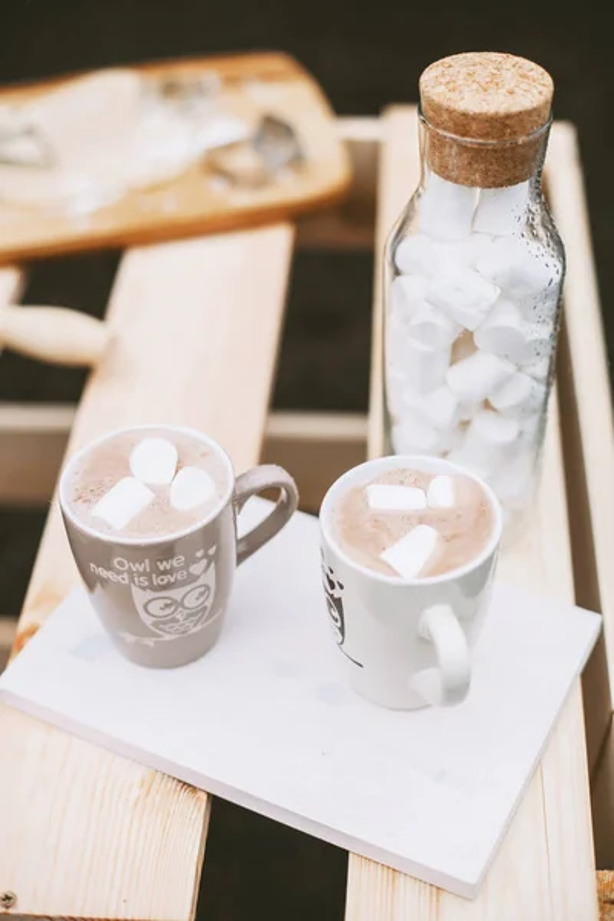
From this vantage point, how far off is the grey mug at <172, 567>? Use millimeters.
around 812 millimeters
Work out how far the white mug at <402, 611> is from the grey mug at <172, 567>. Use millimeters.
around 118 millimeters
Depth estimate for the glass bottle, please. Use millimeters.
around 862 millimeters
